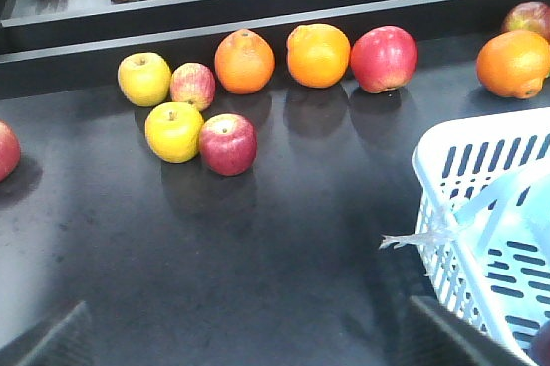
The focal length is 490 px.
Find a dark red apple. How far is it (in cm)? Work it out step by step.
Location: (226, 135)
Opposite edges: (228, 113), (228, 175)
Span in the image = 175 - 113 = 62 px
Actual span: about 7.8 cm
Depth = focal length * actual span / span in the image = 490 * 7.8 / 62 = 61.6 cm
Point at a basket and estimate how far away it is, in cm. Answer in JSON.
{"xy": [492, 165], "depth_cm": 54.7}
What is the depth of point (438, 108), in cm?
70.4
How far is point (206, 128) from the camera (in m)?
0.627
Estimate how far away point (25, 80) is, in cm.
77.9
